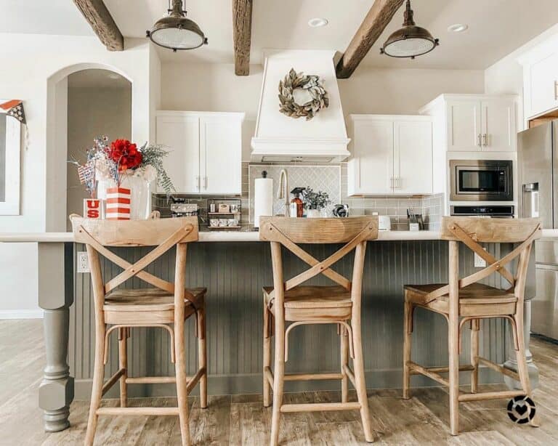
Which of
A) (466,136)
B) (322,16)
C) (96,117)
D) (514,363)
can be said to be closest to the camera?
(514,363)

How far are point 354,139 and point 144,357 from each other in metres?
3.17

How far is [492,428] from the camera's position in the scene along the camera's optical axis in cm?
208

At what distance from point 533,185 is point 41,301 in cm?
388

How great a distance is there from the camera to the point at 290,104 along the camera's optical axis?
429 cm

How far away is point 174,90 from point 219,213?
4.83 feet

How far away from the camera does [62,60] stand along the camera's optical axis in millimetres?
4266

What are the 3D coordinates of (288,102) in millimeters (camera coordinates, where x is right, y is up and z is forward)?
(89, 1174, 4285)

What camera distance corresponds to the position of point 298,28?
4.06 m

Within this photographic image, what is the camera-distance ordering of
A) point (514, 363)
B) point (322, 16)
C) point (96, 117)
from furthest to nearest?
1. point (96, 117)
2. point (322, 16)
3. point (514, 363)

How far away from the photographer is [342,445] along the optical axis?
192 centimetres

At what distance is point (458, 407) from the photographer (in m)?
2.06

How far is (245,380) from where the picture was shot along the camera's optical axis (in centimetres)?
248

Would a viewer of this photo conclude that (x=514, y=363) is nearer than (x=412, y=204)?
Yes

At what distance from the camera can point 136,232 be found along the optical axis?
70.6 inches

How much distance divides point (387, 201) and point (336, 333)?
2755 millimetres

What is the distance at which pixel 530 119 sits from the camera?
159 inches

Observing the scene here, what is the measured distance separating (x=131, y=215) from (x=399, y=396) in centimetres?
177

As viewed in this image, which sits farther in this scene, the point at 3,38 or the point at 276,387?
the point at 3,38

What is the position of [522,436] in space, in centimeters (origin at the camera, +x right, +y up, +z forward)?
(111, -98, 201)

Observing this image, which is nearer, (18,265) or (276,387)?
(276,387)

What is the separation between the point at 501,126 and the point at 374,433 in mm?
3728

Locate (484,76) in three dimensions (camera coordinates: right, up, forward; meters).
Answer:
(2.41, 1.72, 5.15)
